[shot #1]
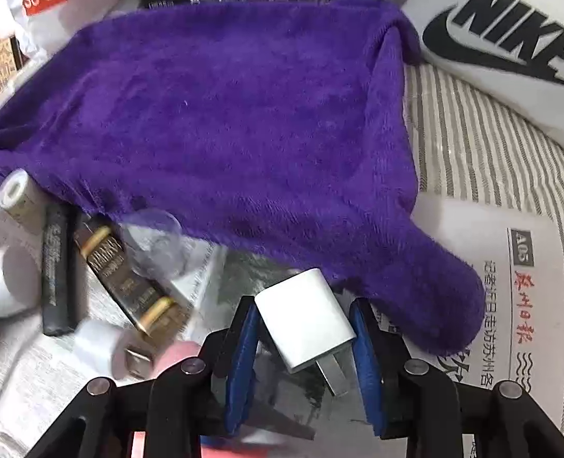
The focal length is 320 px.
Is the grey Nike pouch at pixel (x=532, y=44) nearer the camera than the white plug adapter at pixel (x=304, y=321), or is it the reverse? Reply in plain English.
The white plug adapter is in front.
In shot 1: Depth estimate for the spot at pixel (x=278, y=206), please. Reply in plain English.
The spot at pixel (x=278, y=206) sits about 4.5 inches away.
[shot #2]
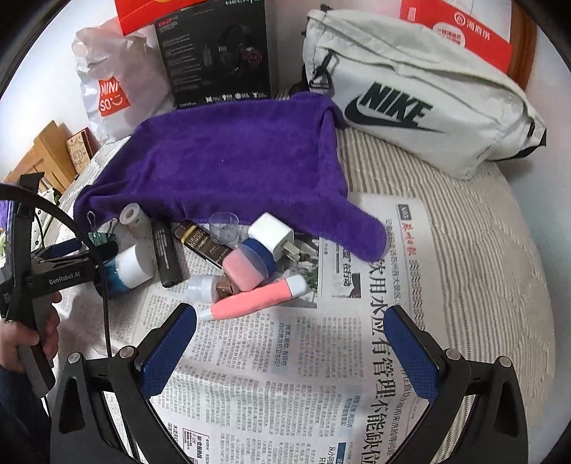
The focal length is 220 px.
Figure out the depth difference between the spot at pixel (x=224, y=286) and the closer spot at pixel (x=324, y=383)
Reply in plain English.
1.4 inches, approximately.
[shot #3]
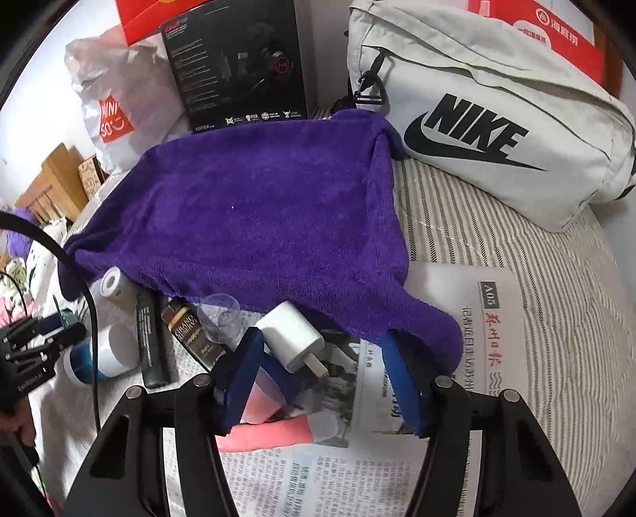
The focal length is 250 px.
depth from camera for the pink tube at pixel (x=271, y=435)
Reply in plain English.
The depth is 4.0 inches.
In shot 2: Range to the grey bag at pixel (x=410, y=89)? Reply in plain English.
I'd say 7.5 inches.
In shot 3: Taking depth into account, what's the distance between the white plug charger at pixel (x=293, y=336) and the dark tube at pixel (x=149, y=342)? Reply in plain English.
Around 4.3 inches, point to point.
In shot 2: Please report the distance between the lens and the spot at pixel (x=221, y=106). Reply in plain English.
Estimated at 11.5 inches.
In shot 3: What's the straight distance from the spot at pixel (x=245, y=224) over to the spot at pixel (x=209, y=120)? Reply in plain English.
They're about 10.7 inches apart.
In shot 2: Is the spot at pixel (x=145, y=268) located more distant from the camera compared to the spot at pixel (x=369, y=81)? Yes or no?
No.
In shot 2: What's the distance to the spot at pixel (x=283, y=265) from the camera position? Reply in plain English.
Close to 7.4 inches.
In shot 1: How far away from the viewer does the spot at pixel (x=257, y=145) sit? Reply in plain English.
Depth: 6.9 inches.
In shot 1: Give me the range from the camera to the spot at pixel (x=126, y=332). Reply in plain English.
Roughly 4.5 inches from the viewpoint.
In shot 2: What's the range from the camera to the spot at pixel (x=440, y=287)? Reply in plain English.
The depth is 6.5 inches.
